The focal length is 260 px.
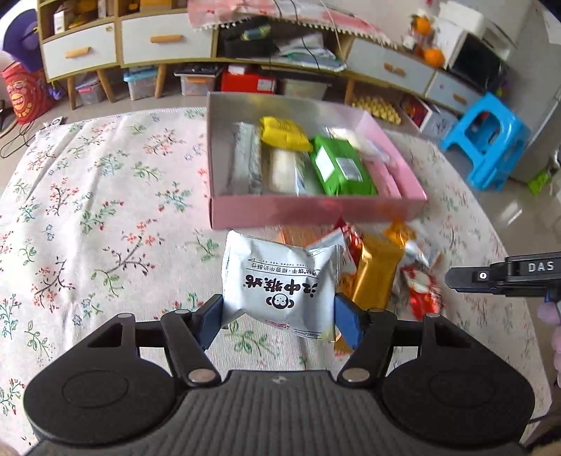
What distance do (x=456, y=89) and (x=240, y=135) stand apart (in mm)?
1349

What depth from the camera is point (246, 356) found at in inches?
7.15

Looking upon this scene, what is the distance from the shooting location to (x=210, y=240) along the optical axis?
0.230m

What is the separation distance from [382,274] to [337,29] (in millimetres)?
990

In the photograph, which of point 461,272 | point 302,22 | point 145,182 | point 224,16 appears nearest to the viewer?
point 461,272

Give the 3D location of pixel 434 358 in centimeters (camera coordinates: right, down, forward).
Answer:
(4.6, 3.5, 6.0)

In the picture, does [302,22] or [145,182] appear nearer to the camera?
[145,182]

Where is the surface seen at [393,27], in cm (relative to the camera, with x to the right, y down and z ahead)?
(53.5, -97.5, 82.1)

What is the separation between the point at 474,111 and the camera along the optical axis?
36.72 inches

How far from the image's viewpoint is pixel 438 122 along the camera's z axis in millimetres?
1110

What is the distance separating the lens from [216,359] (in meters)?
0.176

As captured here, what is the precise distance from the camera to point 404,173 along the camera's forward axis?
30.4 centimetres

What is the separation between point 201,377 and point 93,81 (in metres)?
1.235

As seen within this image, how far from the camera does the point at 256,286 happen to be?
13.6cm

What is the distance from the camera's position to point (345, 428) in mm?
42

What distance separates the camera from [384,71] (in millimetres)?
900

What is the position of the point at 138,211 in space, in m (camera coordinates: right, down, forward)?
(-0.137, -0.026, 0.230)

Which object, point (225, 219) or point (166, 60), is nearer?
point (225, 219)

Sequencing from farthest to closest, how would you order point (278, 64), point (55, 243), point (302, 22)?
point (278, 64) > point (302, 22) > point (55, 243)

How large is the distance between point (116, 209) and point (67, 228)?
5.9 cm

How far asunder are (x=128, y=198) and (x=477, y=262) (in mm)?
447

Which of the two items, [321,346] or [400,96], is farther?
[400,96]

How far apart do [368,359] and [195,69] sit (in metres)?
1.090
